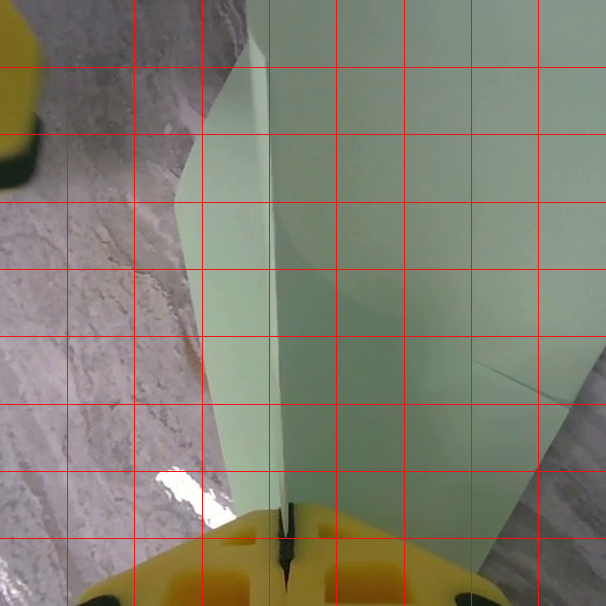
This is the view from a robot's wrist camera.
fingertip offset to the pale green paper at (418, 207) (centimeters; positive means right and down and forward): (3, -5, 3)
